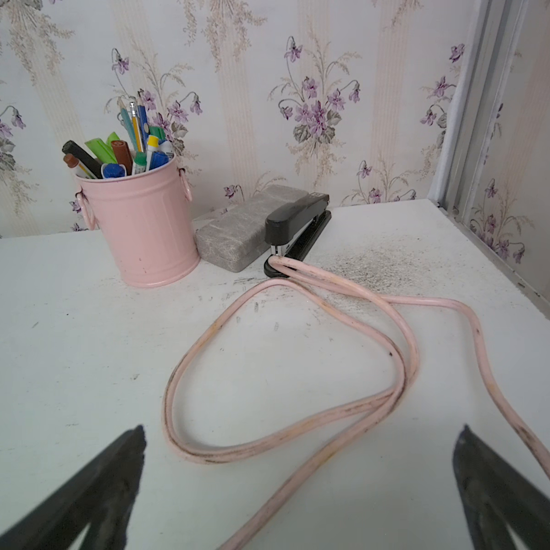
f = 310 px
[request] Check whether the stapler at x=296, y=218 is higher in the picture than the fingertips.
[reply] Yes.
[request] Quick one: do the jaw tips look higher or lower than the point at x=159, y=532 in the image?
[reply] The jaw tips are higher in the image.
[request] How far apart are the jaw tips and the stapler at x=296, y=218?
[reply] It measures 26.6 cm.
